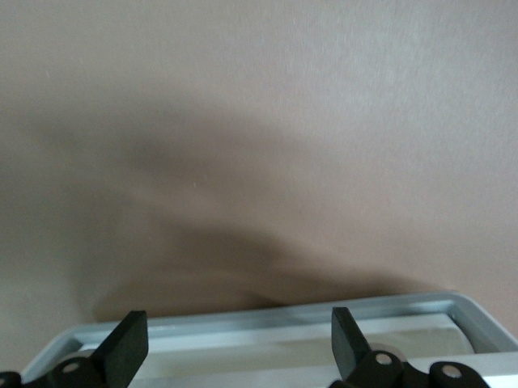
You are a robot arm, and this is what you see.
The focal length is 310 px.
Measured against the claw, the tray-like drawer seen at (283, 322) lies right.
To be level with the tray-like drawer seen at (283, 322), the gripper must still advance 3.9 cm.
